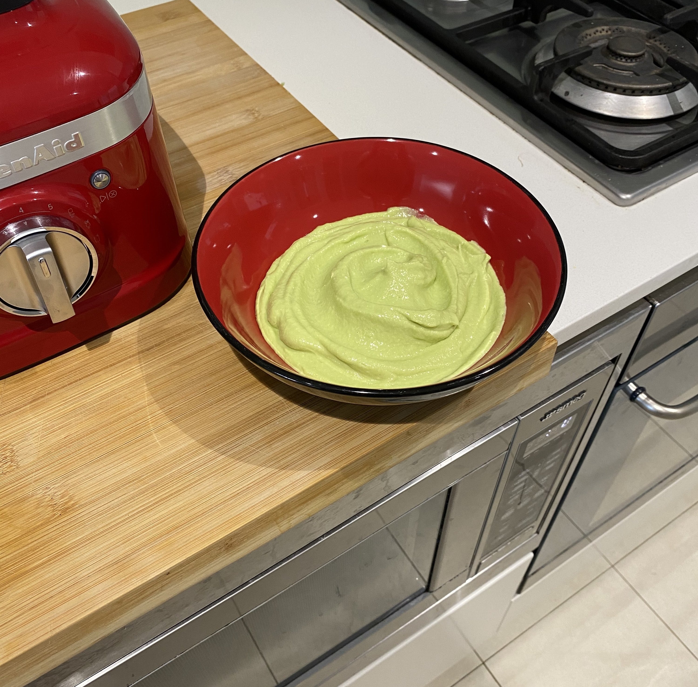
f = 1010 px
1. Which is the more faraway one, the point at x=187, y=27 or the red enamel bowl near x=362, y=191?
The point at x=187, y=27, by depth.
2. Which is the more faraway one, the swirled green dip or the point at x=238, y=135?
The point at x=238, y=135, by depth.
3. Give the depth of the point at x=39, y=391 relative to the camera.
That's 65.0cm.
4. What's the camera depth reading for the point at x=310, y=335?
Roughly 62.6cm from the viewpoint.
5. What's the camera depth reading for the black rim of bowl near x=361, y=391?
I'd estimate 57.6cm.
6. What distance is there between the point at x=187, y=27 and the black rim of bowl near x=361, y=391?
I'd say 50.1cm.
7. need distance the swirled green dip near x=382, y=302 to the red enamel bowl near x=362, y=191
10.9cm or so.
